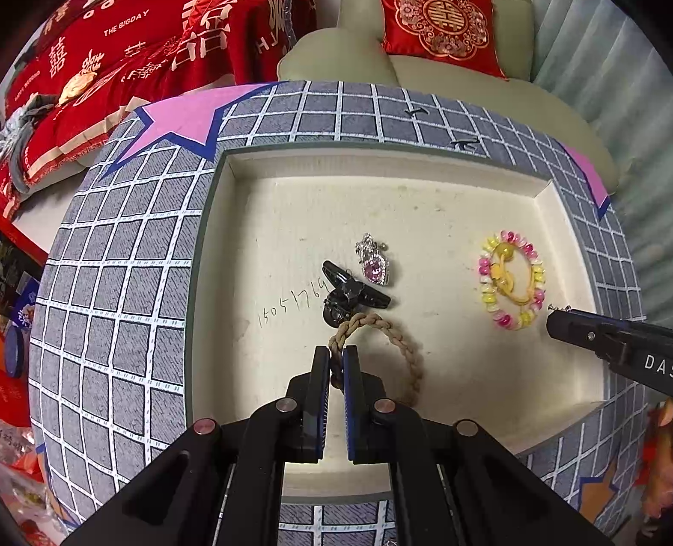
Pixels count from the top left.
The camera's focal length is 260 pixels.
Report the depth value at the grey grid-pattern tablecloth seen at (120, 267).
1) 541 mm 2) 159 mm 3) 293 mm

2

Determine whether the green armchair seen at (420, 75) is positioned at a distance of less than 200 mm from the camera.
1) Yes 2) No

2

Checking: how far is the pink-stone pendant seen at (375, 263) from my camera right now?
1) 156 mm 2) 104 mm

1

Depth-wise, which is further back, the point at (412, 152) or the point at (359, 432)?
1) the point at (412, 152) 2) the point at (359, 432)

1

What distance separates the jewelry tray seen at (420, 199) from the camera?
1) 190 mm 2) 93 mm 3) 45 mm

1

